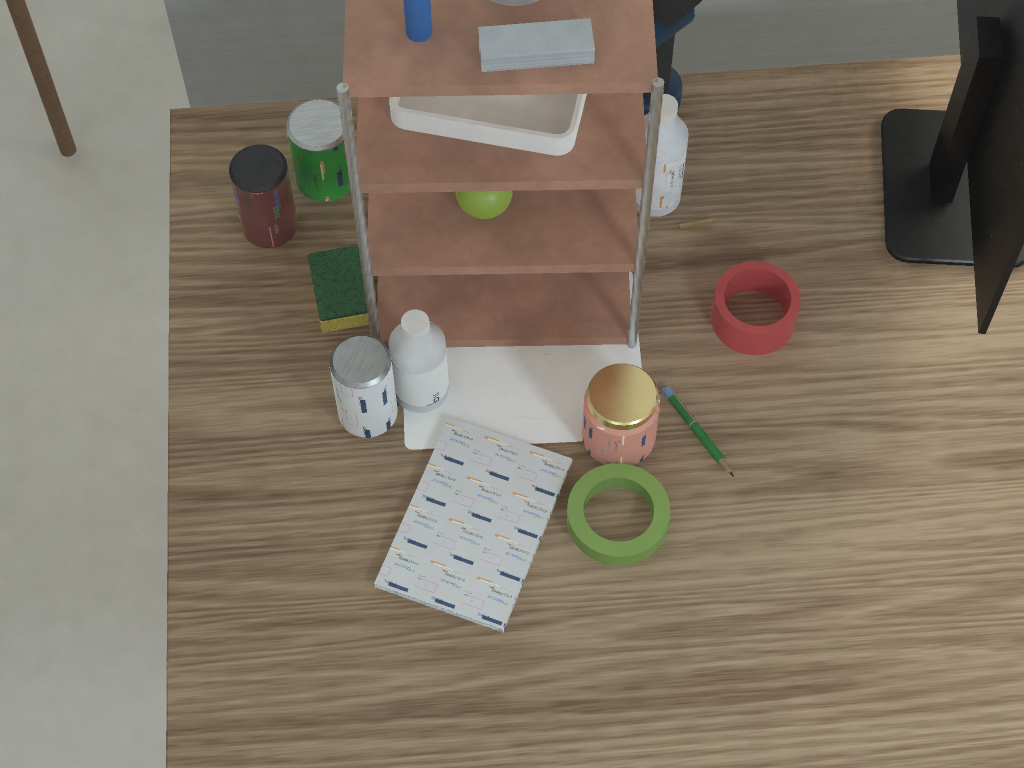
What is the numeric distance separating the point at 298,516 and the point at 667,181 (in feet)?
1.88

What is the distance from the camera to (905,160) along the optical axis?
7.440ft

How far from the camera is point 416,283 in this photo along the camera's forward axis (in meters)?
2.18

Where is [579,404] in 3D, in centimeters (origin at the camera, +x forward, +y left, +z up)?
(211.9, -7.6, -2.3)

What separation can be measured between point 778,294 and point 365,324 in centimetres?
47.6

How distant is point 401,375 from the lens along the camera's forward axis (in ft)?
6.73

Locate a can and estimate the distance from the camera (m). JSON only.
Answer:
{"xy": [263, 195], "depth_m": 2.125}

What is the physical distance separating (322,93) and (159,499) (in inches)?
28.48

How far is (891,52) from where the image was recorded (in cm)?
263.1

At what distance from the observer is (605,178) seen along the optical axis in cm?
187.4

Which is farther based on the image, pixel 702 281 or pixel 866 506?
pixel 702 281

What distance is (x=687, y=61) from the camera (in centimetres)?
261.1

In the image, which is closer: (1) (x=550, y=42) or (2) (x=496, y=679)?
(1) (x=550, y=42)

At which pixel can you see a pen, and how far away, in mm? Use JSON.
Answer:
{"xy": [696, 428], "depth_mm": 2093}

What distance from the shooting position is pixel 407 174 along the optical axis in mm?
1877

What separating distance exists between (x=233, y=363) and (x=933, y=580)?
81.1 cm

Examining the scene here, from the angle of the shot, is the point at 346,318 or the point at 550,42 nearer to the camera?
the point at 550,42

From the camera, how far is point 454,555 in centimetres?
202.0

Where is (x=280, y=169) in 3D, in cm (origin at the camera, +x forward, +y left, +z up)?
(212.9, 26.1, 24.2)
